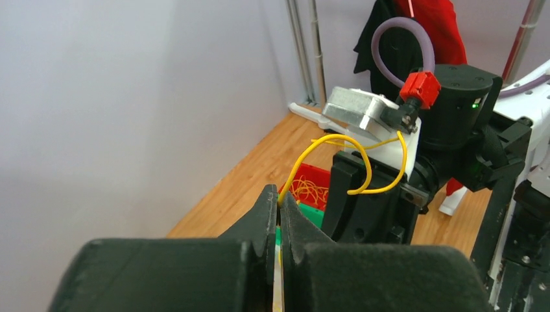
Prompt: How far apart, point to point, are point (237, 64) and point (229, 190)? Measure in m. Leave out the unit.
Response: 0.393

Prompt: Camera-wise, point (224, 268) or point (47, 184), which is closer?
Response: point (224, 268)

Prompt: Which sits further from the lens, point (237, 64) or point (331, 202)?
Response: point (237, 64)

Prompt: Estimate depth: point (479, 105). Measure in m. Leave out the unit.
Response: 0.218

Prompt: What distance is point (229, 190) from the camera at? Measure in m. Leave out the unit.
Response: 0.897

